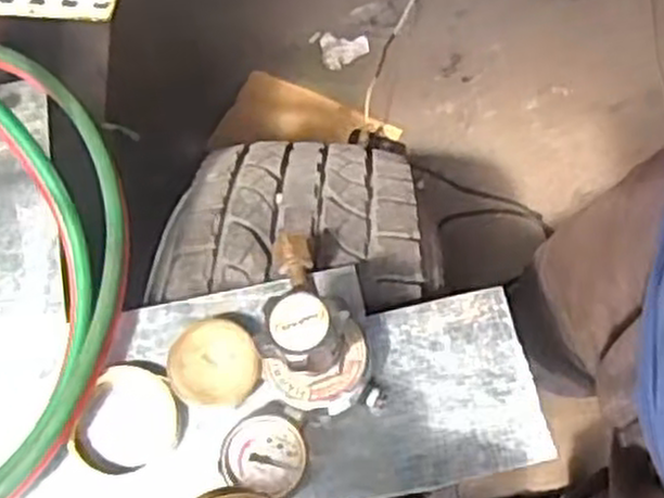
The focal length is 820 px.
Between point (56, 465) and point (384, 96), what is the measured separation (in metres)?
1.058

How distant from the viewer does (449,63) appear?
1570 millimetres

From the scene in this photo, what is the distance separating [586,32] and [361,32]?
1.447ft

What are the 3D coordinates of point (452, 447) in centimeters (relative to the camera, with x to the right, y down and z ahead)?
(8.7, 14.4, 59.7)

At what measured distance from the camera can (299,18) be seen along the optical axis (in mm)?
1597

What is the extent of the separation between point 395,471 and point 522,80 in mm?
1132

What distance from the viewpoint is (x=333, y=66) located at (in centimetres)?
153.9

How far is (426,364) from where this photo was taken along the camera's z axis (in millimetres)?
617

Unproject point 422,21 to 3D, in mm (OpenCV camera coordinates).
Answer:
(174, -437, 1590)

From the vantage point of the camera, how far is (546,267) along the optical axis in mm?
803

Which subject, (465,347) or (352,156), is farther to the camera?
(352,156)

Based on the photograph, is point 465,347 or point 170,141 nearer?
point 465,347

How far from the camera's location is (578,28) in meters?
1.623

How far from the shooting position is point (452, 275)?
1.431 m

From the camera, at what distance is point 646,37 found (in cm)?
160.3

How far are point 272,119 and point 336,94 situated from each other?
0.127 m

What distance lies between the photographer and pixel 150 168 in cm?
140.0

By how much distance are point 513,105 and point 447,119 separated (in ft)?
0.424

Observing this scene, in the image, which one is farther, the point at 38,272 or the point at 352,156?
the point at 352,156

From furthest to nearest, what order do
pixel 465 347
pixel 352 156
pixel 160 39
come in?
pixel 160 39
pixel 352 156
pixel 465 347

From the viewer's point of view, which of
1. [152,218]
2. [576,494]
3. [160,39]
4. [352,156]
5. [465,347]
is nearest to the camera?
[465,347]

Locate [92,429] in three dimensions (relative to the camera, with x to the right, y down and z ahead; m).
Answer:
(-0.181, 0.136, 0.619)

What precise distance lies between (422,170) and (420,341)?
893 mm
